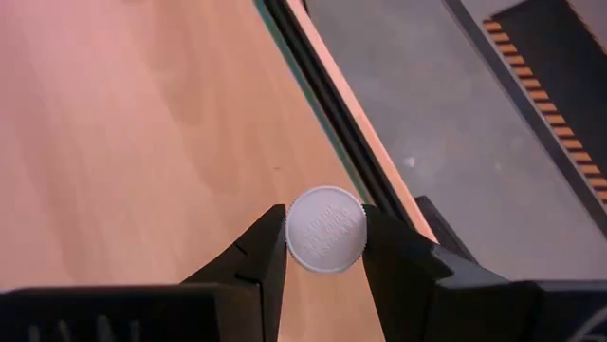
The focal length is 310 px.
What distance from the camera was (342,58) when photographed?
132.7 cm

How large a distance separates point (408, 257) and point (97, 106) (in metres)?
0.20

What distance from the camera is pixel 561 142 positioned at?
4.410ft

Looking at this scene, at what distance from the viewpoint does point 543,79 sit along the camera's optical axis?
1.41 meters

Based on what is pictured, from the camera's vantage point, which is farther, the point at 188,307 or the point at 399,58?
the point at 399,58

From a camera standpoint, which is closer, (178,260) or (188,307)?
(188,307)

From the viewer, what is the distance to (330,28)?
1.35 metres

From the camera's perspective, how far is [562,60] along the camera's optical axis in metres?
1.45

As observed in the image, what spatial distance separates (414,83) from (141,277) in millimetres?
1374

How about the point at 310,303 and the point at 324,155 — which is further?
the point at 324,155

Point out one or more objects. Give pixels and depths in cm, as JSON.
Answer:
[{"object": "bottle", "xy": [324, 233], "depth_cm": 9.5}]

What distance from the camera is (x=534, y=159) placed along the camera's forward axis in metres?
1.31

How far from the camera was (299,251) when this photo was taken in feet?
0.31

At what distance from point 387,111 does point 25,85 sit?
48.77 inches

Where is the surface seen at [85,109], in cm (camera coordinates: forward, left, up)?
(18.7, 13.1, 3.6)

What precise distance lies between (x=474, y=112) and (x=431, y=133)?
0.776 ft

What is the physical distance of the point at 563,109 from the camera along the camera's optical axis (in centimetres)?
138.3

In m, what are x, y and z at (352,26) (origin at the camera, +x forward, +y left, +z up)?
(1.368, -0.227, 0.635)
